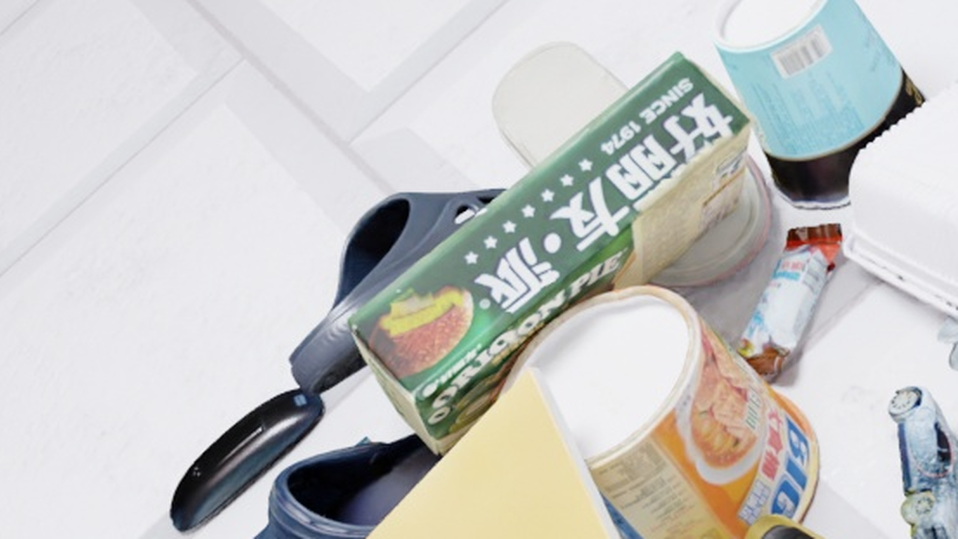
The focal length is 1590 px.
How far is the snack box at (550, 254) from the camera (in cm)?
88.0
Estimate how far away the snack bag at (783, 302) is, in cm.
90.8
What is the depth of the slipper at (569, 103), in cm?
103.9
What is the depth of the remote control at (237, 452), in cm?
110.4
